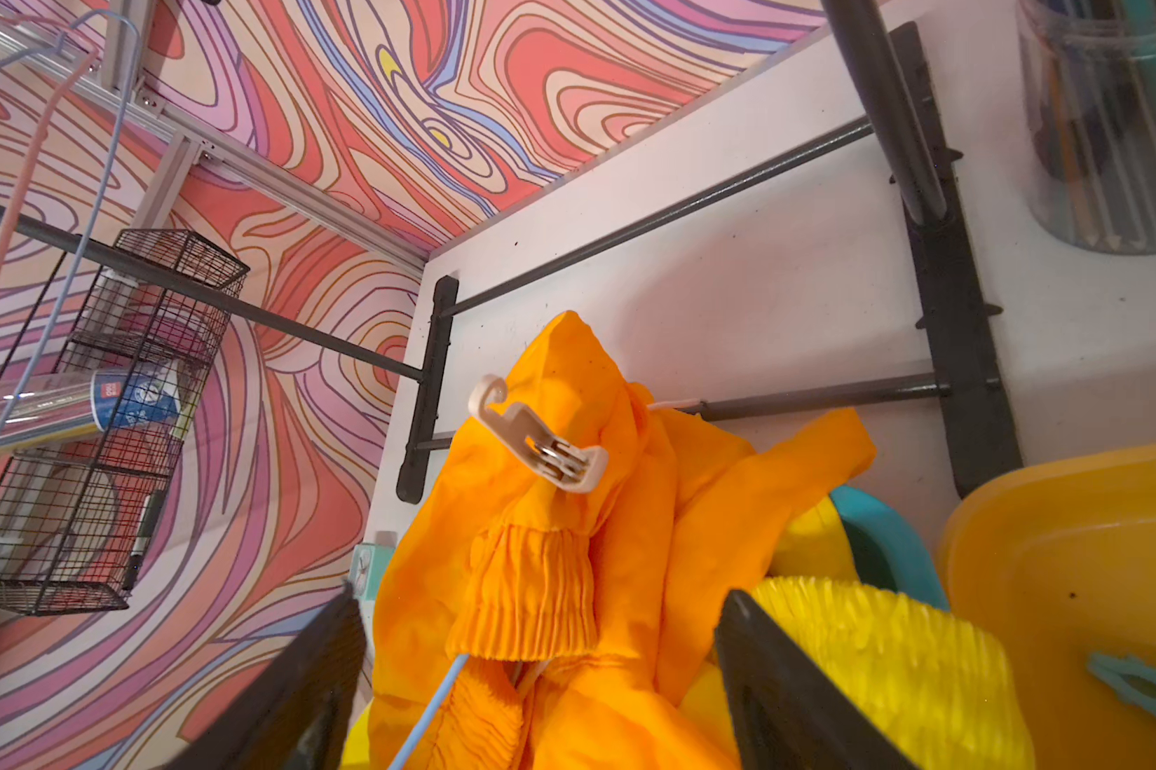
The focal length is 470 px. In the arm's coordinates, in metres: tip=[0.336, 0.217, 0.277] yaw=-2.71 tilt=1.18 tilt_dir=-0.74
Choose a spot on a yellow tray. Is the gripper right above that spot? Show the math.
Yellow tray: at (1091, 549)
Spot straight below the gripper: (874, 646)
Gap right in the picture ≈ 0.099 m
Gap up in the picture ≈ 0.035 m
Picture right, in the arm's axes = (cos(yaw), sin(yaw)) = (cos(-2.71), sin(-2.71)) = (-0.908, -0.418)
Picture up, in the arm's axes = (-sin(yaw), cos(yaw)) = (0.418, -0.908)
Move = gap right × picture right + gap up × picture up = 0.099 × (-0.908, -0.418) + 0.035 × (0.418, -0.908) = (-0.075, -0.073) m
New position = tip + move = (0.336, 0.217) + (-0.075, -0.073) = (0.261, 0.144) m
Length of the move = √((-0.075)² + (-0.073)²) = 0.105 m
Lined up (within 0.02 m)? 0.105 ≥ 0.02, so no
